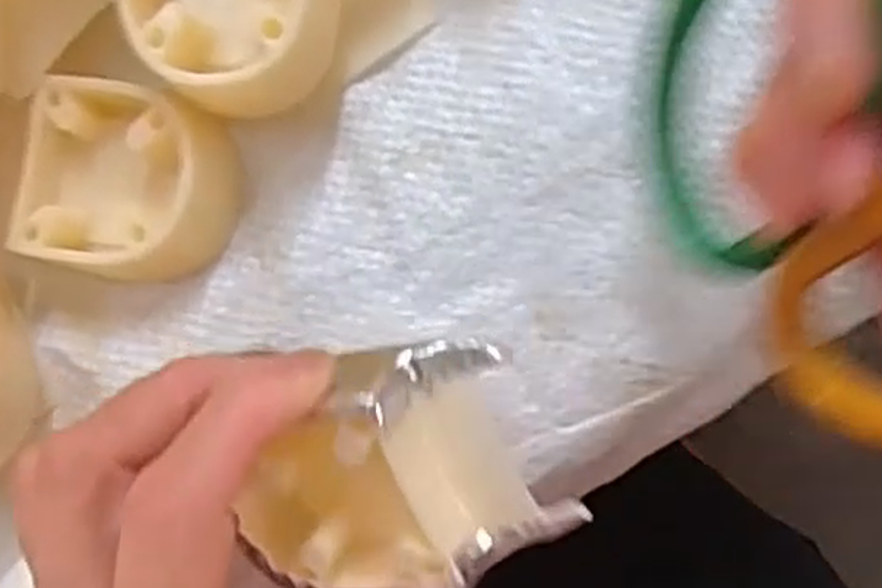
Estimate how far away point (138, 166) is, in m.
0.25
